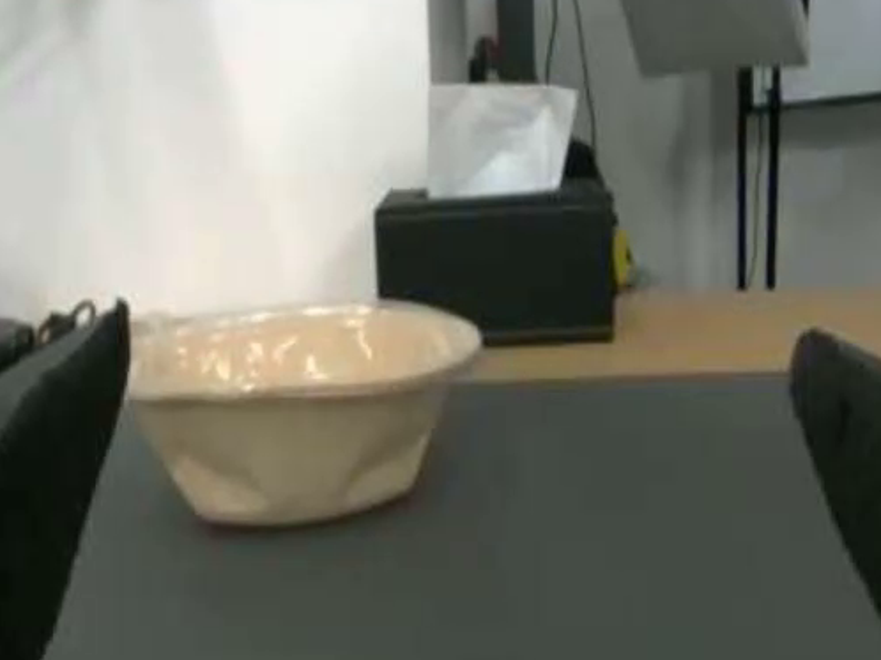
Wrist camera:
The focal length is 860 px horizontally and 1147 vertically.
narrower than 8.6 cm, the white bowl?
No
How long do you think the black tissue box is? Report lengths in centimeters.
19.5 cm
